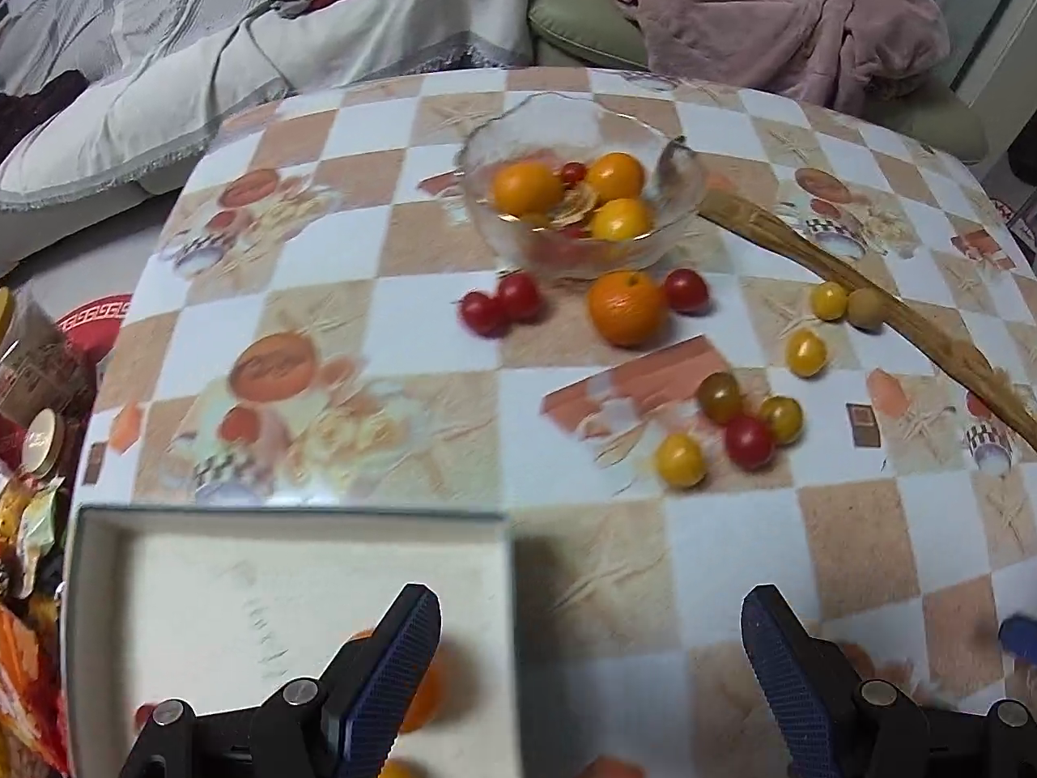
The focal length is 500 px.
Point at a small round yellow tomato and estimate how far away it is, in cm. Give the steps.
Position in the image: (682, 463)
Opposite edges: (670, 434), (688, 487)
Apparent size = √((688 − 670)² + (487 − 434)²) = 56 px
Actual size ≈ 2.3 cm
Depth = focal length × actual size ÷ apparent size = 500 × 2.3 ÷ 56 = 20.5 cm
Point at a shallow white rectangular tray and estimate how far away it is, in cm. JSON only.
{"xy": [210, 609], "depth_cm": 16.1}
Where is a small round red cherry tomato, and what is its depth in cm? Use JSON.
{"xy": [484, 316], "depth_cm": 21.8}
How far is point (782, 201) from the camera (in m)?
0.299
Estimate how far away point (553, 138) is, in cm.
25.6
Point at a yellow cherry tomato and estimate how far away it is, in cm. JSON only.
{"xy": [830, 295], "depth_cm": 24.8}
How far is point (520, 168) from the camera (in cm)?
22.9
